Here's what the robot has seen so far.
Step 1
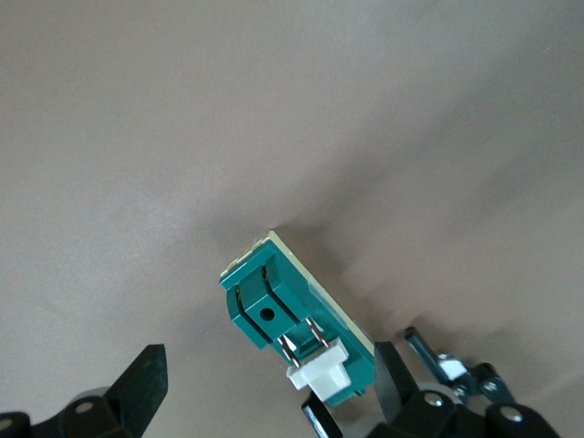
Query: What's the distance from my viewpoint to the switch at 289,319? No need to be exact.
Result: It's 8 inches away.
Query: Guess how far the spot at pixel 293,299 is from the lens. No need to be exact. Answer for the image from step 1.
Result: It's about 8 inches away.
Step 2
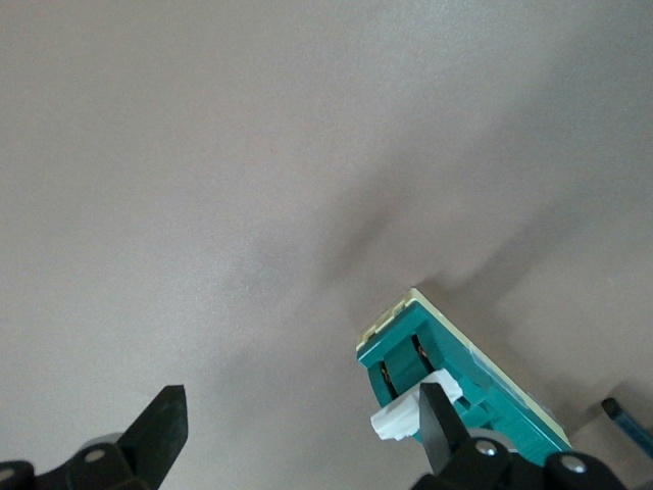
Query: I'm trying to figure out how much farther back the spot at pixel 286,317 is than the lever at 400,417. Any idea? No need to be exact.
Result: The spot at pixel 286,317 is farther by 3 inches.
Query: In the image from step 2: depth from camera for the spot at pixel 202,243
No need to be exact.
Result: Estimated at 9 inches.
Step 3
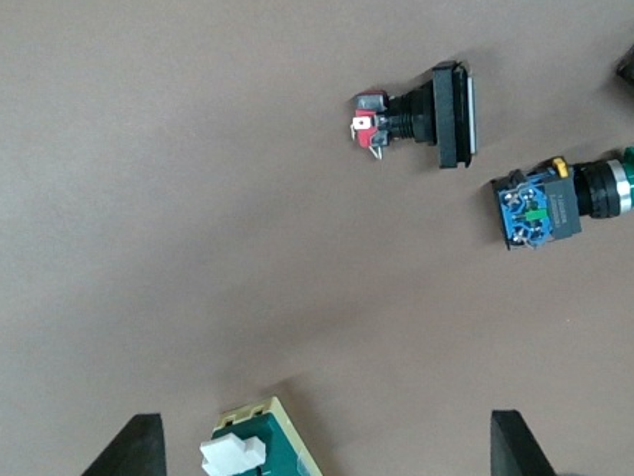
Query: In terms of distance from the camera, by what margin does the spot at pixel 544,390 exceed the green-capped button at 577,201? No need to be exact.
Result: Depth difference is 3 inches.
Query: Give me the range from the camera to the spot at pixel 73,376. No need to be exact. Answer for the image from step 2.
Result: 11 inches.
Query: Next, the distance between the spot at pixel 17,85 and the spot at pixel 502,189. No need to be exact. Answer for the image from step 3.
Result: Straight line: 11 inches.
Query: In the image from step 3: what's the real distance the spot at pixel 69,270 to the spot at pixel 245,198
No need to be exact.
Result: About 5 inches apart.
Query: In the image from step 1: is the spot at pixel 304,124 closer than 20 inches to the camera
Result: yes
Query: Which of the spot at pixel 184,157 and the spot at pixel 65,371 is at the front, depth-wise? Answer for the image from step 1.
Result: The spot at pixel 184,157.
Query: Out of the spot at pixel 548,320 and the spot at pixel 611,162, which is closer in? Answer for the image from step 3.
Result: the spot at pixel 611,162
